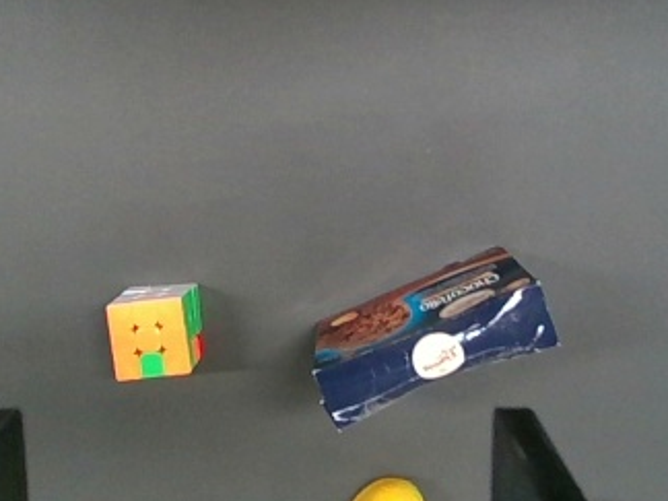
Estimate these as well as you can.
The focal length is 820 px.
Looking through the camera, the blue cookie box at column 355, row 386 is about 53 cm away.
